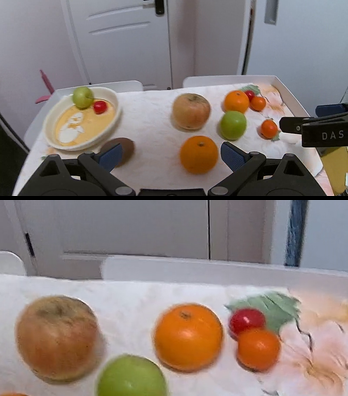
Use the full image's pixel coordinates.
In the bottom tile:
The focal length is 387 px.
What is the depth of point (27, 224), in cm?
146.7
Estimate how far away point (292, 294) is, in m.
0.382
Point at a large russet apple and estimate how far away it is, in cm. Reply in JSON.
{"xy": [57, 337], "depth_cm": 28.5}
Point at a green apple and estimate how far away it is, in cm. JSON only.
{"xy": [131, 392], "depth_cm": 26.6}
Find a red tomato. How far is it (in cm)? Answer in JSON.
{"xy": [246, 319], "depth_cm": 34.1}
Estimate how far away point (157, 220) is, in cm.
136.2
